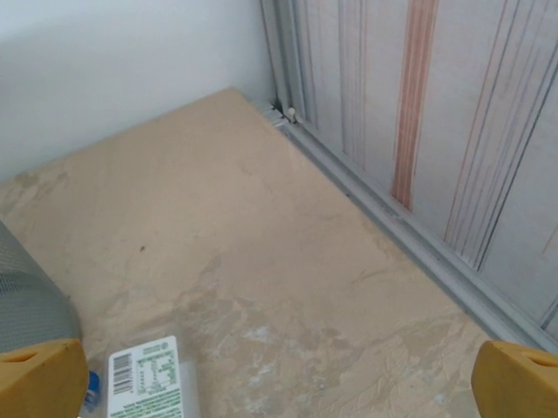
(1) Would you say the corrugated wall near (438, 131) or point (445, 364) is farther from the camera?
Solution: corrugated wall near (438, 131)
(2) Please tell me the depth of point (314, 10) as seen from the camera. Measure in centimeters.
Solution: 46.4
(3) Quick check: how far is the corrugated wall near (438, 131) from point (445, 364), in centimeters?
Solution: 20.2
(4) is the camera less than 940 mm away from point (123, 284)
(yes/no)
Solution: yes
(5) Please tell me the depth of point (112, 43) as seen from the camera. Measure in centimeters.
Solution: 52.6
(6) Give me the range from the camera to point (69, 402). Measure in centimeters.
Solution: 8.7
